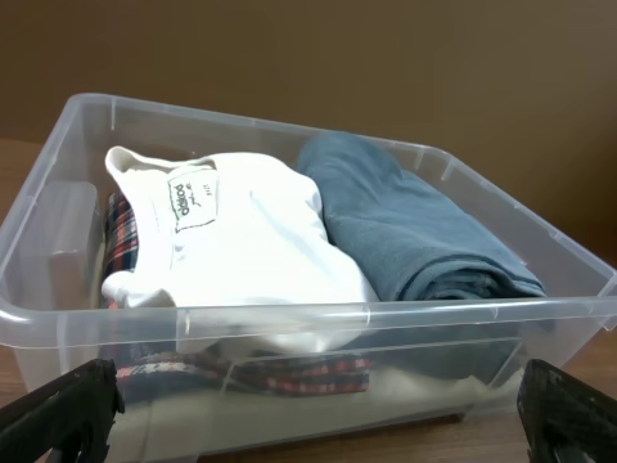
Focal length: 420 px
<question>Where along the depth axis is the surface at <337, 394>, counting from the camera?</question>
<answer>About 24.1 cm from the camera.</answer>
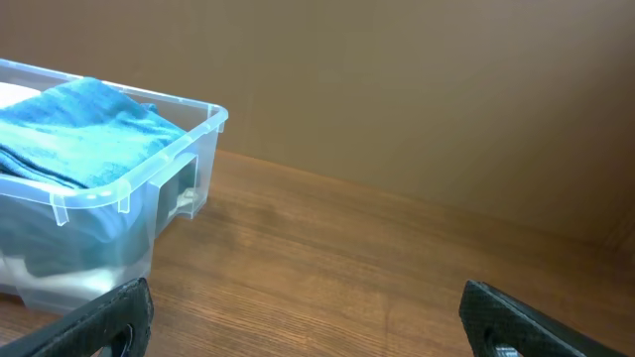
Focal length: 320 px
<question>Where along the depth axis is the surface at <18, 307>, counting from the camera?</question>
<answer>About 27.1 cm from the camera.</answer>
